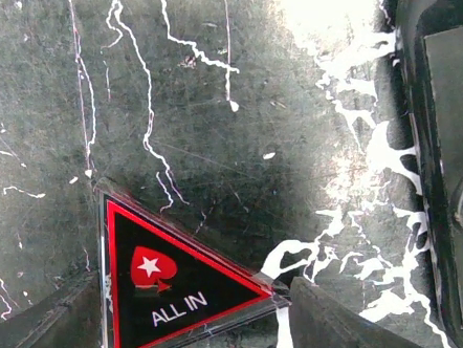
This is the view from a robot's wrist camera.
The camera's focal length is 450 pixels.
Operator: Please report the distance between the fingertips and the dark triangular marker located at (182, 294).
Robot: 0.5 centimeters
